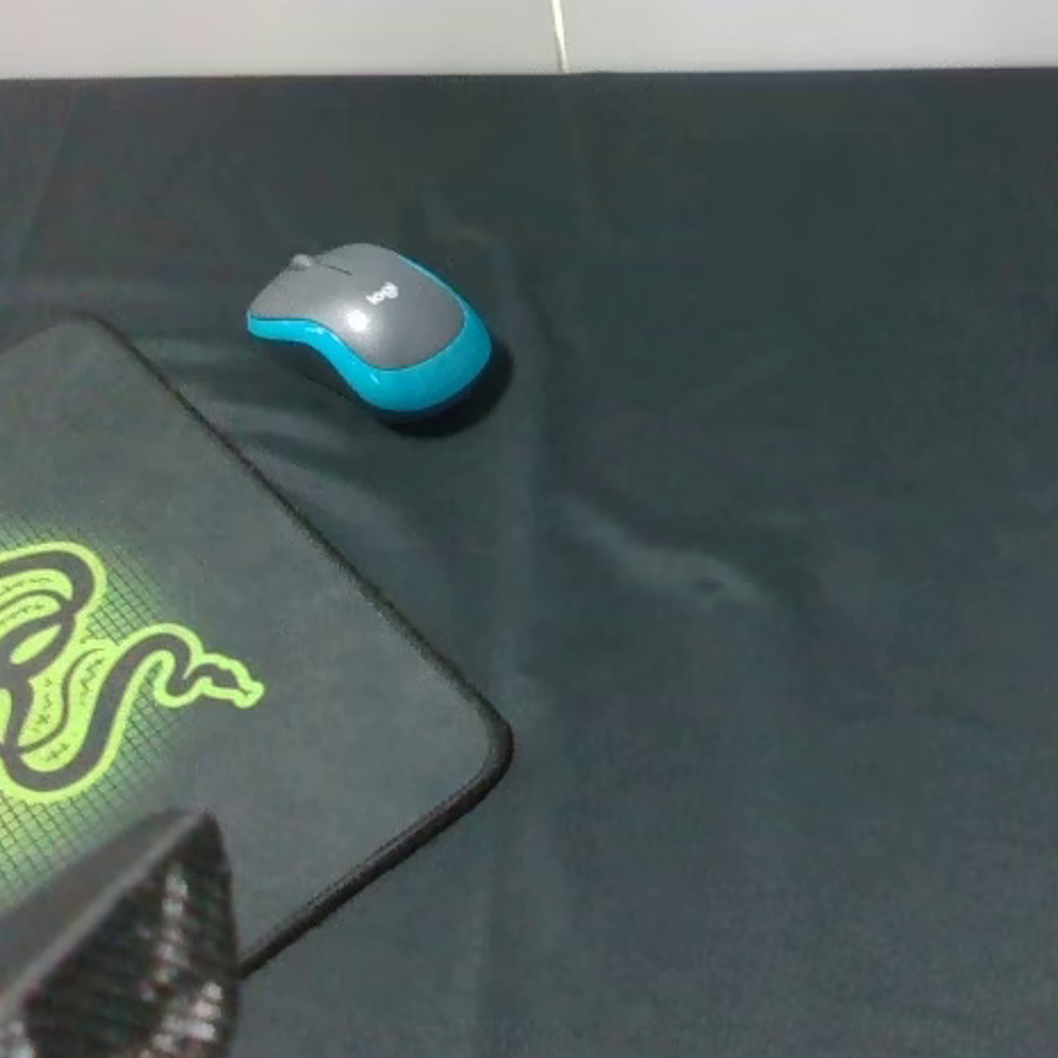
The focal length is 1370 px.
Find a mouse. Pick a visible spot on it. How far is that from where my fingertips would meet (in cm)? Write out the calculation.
Where the fingertips would meet: at (755, 904), depth ~ 12.0 cm
Mouse: at (397, 340), depth ~ 46.4 cm
Forward = object depth - fingertip depth = 46.4 - 12.0 = 34.4 cm
Right of the fingertips ~ -10.8 cm
Down from the fingertips ~ -10.3 cm
Total distance = sqrt(forward**2 + right**2 + down**2) = sqrt(34.4**2 + (-10.8)**2 + (-10.3)**2) = 37.5 cm
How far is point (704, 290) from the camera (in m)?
0.532
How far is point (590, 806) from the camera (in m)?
0.389
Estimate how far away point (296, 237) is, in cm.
56.1
